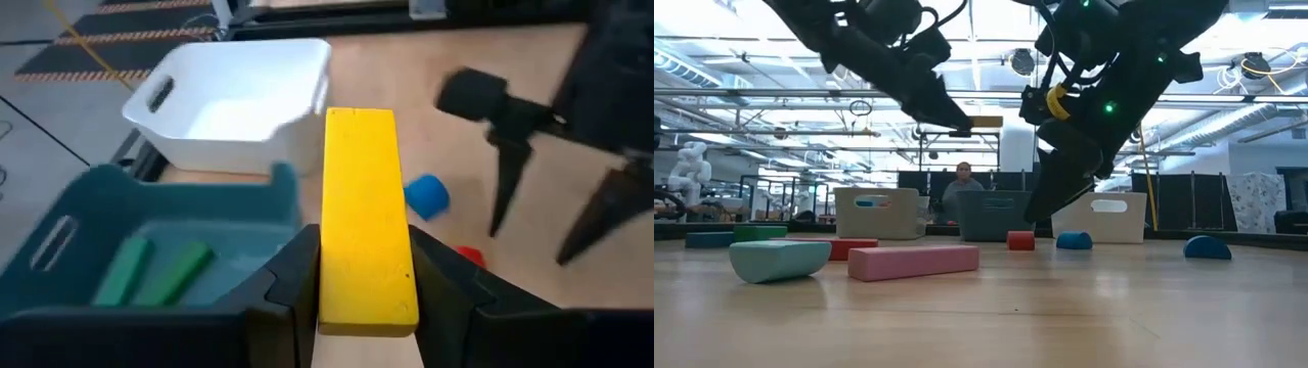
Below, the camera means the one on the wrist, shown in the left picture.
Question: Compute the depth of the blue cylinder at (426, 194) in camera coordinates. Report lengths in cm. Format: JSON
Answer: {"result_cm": 29.3}

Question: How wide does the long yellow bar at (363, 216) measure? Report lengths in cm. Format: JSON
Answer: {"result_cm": 2.4}

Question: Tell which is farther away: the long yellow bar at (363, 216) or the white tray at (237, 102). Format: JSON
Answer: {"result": "white tray"}

